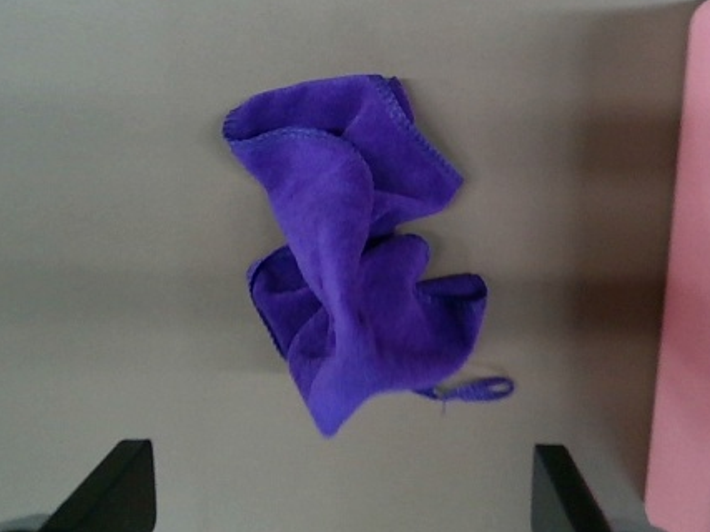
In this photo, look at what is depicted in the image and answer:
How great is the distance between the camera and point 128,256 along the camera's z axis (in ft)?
1.137

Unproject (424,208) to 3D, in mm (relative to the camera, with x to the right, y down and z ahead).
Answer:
(34, -28, 310)

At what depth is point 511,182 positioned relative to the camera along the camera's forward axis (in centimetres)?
31.9

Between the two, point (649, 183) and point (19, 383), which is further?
point (19, 383)

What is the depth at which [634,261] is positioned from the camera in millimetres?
330

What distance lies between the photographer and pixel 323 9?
0.963ft

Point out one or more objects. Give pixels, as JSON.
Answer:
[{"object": "cloth", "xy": [356, 271]}]

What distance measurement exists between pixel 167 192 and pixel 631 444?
297 millimetres

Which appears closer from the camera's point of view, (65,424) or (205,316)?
(205,316)

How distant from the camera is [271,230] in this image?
337 mm

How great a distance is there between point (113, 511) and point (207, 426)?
0.841 feet

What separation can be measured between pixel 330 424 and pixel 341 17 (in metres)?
0.184

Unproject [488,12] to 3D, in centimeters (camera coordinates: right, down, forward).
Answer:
(6.2, -11.8, 28.9)

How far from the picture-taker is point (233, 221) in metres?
0.337

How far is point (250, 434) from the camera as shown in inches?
15.16

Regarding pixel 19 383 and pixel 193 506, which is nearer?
pixel 19 383

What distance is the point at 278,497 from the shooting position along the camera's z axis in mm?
401

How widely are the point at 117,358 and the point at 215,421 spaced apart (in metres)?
0.066
